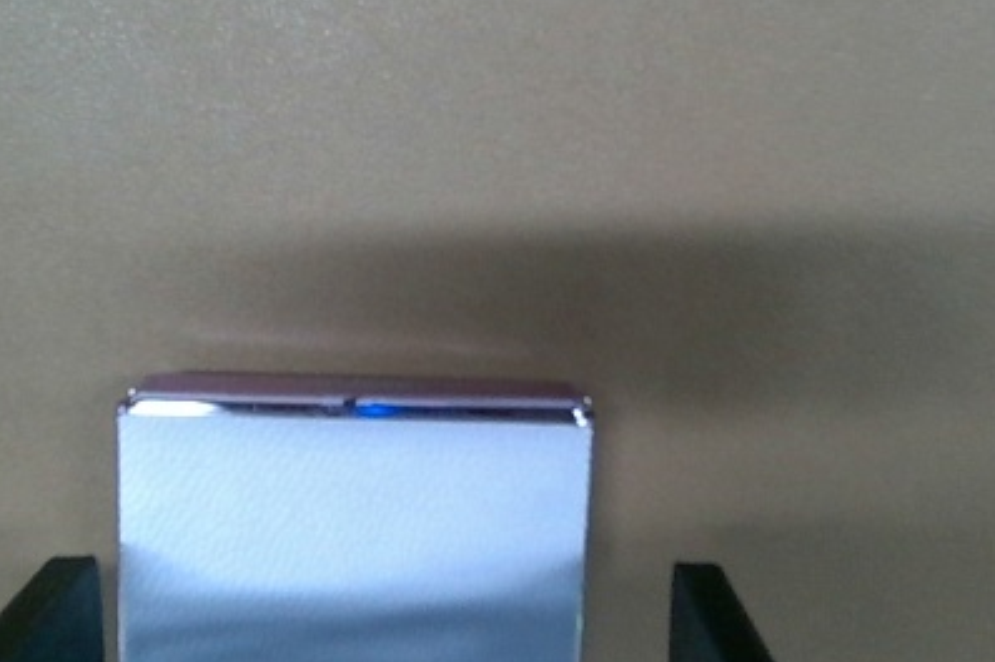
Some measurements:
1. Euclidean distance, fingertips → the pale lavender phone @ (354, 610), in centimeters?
1.2
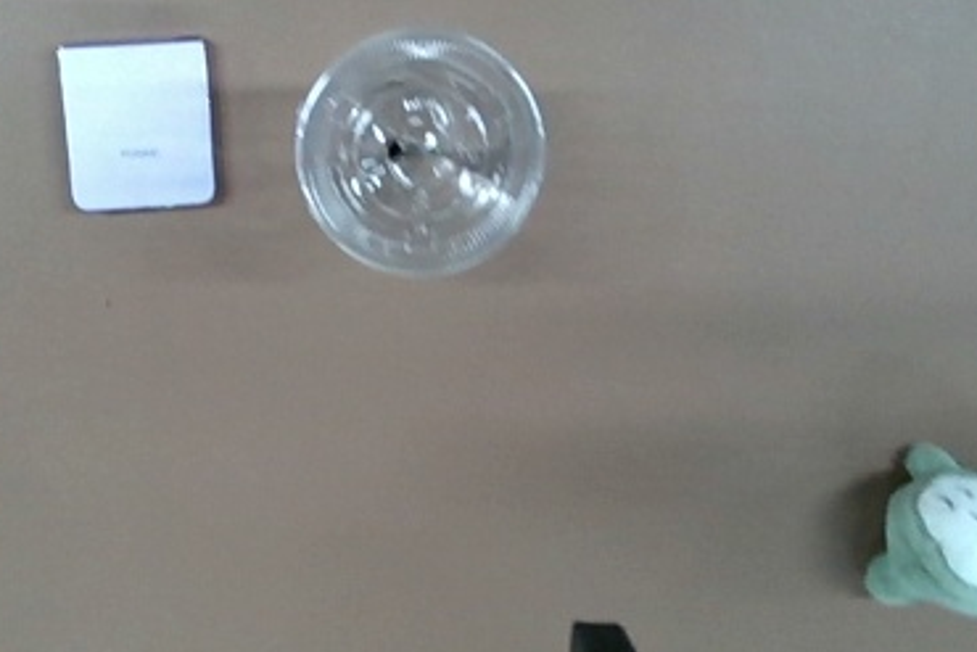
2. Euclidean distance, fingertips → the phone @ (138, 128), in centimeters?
40.8
